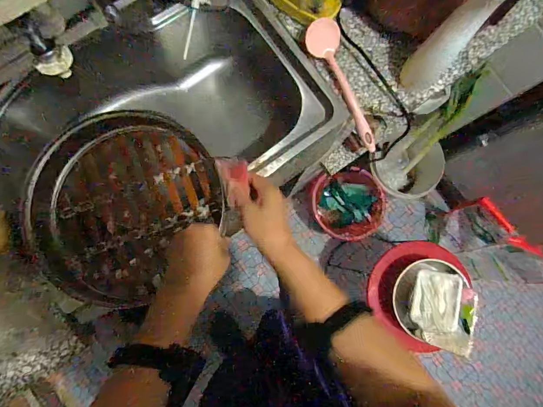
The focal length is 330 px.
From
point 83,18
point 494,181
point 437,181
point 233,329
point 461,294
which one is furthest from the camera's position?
point 437,181

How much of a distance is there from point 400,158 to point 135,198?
38.48 inches

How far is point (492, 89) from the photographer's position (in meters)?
0.888

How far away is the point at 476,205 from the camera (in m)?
1.148

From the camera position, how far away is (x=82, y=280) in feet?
1.760

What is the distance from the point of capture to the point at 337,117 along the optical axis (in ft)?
1.990

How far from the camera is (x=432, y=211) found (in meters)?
1.323

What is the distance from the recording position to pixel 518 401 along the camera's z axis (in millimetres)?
1316

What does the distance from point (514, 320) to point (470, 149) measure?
75.8cm

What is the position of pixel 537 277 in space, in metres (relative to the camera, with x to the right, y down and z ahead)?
(0.860, 0.239, 1.071)

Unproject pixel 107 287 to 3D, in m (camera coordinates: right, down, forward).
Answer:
(-0.272, 0.139, 0.549)

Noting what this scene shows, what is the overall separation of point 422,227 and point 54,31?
53.32 inches

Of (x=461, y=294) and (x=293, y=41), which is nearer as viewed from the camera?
(x=293, y=41)

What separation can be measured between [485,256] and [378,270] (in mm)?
505

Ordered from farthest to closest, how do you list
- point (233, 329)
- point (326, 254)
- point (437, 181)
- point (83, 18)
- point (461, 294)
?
point (326, 254)
point (437, 181)
point (461, 294)
point (83, 18)
point (233, 329)

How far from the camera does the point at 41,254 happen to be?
51.1 cm

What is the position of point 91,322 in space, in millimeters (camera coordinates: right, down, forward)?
(-295, 196, 544)

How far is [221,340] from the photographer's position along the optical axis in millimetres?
427

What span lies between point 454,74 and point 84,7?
2.206 ft

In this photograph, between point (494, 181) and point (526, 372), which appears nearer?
point (494, 181)

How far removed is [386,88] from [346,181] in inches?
24.32

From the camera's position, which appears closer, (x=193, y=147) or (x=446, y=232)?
(x=193, y=147)

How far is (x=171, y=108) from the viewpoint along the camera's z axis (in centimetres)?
77.8
